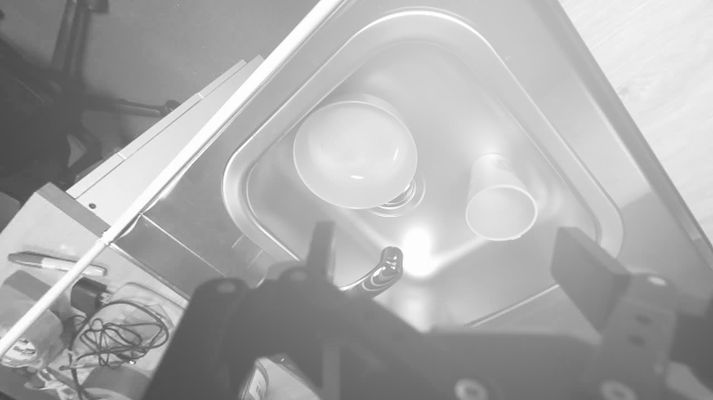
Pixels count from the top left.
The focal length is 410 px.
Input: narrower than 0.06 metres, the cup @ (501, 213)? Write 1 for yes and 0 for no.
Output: 0
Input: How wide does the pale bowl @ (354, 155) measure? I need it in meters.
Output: 0.182 metres.
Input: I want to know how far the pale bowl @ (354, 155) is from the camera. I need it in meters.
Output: 0.639 metres.
